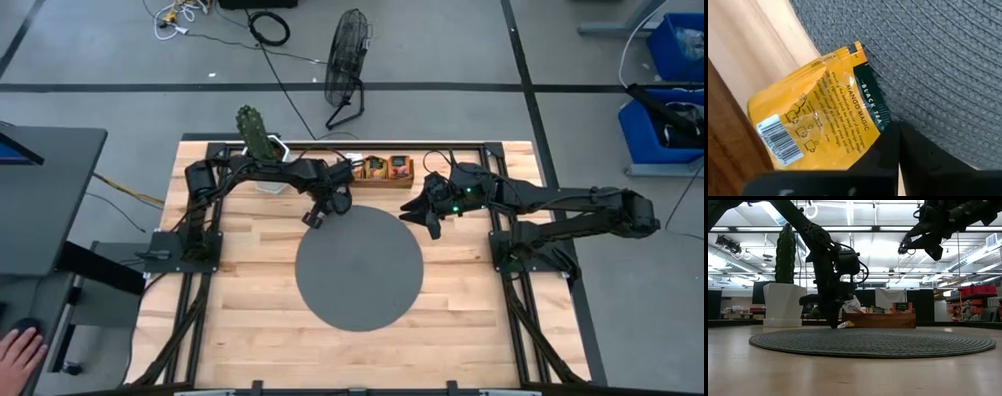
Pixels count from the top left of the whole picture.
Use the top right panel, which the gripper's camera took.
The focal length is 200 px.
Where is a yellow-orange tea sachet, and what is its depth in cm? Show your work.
Location: (818, 114)
Edges: (765, 147), (879, 90)
Apparent size = √((879 − 765)² + (147 − 90)²) = 127 px
Real size ≈ 6.5 cm
Depth = focal length × real size / apparent size = 200 × 6.5 / 127 = 10.2 cm
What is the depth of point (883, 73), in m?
0.10
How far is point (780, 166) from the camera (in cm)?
10.5
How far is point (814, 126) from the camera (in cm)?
10.3
